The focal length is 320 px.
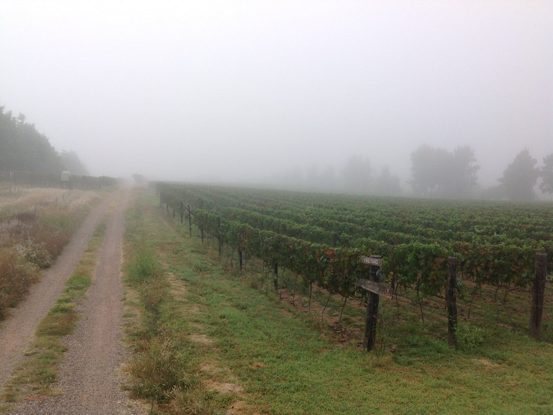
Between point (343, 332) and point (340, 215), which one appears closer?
point (343, 332)

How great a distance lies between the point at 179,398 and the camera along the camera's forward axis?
5.77 meters

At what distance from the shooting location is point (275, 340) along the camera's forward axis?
875cm

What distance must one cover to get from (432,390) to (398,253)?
4898 millimetres

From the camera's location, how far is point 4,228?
1796 centimetres

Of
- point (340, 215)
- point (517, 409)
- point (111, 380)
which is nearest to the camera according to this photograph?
point (517, 409)

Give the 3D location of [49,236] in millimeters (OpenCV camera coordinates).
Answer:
(-12682, 1647, 18136)

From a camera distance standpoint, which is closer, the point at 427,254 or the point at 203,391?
the point at 203,391

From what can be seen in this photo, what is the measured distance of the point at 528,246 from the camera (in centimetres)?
1049

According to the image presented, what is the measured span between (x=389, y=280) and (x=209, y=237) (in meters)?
14.5

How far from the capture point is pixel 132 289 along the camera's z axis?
12677mm

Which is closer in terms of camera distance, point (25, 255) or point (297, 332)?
point (297, 332)

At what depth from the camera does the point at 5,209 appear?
24.1m

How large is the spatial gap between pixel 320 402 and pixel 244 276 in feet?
31.0

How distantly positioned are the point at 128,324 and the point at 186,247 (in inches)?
459

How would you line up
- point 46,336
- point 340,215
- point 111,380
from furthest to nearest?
point 340,215
point 46,336
point 111,380

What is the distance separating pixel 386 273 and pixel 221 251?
37.4 ft

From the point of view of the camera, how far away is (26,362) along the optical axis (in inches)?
279

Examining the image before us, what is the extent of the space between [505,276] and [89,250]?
19924mm

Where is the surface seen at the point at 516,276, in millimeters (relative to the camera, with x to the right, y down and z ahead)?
(7071, 2036, 9588)

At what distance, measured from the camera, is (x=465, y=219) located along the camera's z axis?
2380 centimetres

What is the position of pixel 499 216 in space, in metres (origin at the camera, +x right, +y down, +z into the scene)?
(18.24, 0.77, 26.62)

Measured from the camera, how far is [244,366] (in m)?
7.24
